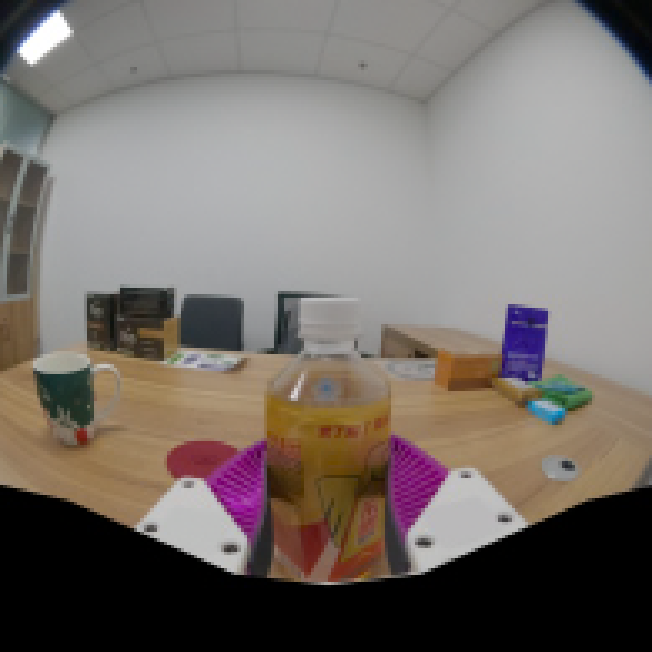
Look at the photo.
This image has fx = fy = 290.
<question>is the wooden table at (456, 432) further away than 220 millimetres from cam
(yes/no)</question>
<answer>Yes</answer>
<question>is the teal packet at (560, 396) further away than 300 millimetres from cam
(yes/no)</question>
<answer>Yes</answer>
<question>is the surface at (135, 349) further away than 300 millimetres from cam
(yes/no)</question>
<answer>Yes</answer>
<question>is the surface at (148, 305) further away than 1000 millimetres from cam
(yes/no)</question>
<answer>No</answer>
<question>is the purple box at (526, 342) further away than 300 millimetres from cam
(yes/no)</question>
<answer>Yes</answer>
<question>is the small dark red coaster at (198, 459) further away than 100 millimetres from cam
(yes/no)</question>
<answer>Yes</answer>
